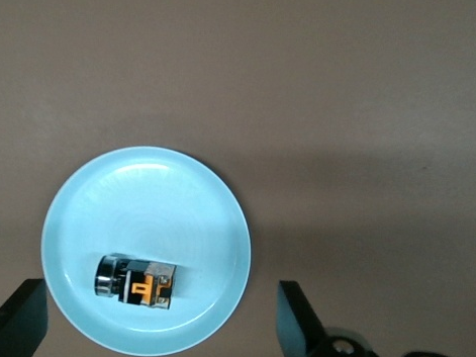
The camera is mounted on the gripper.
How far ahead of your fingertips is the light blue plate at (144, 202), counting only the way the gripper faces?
Around 19.7 cm
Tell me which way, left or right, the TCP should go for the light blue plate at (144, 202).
Left
